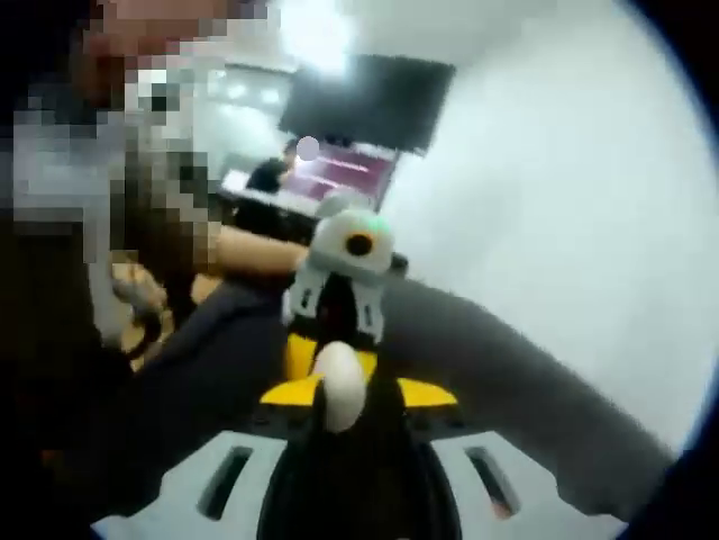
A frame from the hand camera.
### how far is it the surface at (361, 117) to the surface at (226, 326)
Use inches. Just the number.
29.4

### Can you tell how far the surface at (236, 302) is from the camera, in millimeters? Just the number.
246

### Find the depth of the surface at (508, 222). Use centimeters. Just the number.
70.2

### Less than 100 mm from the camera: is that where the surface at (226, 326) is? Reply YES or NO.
NO.

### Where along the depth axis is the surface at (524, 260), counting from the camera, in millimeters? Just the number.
604

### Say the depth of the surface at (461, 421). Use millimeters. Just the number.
70

